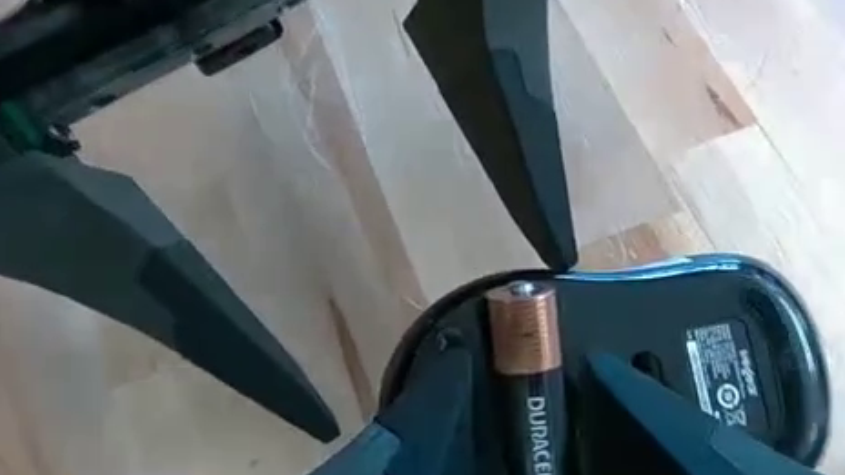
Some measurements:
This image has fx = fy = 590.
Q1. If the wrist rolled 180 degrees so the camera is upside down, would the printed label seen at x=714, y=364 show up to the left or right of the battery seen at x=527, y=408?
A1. left

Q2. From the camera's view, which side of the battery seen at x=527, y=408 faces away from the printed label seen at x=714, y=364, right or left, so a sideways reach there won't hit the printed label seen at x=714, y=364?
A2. left

